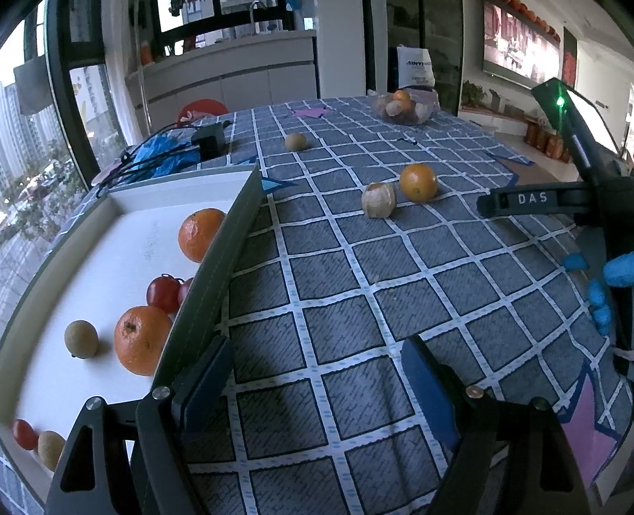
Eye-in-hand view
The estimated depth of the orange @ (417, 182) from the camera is 19.9 centimetres.
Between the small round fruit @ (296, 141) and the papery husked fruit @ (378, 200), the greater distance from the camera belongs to the small round fruit.
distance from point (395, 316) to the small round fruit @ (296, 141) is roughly 25.5 centimetres
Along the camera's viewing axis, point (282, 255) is 17.4 centimetres out.
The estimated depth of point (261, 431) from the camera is 9.5 centimetres.
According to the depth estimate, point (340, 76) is 127.9 centimetres from the camera.
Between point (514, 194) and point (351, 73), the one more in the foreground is point (514, 194).
